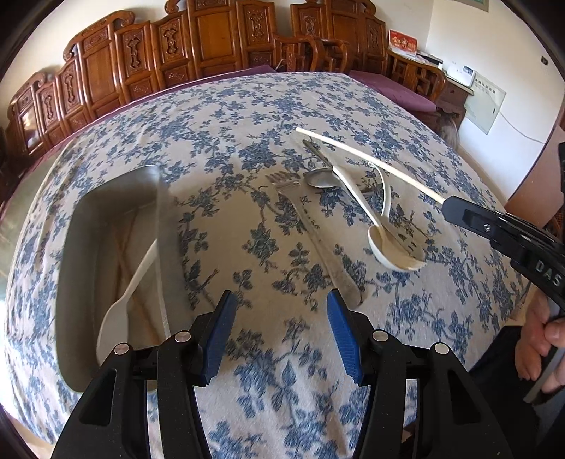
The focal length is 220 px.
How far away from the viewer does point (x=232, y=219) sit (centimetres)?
roughly 21.7 cm
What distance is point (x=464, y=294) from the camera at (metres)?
roughly 0.171 m
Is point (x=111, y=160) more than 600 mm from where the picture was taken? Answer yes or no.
no
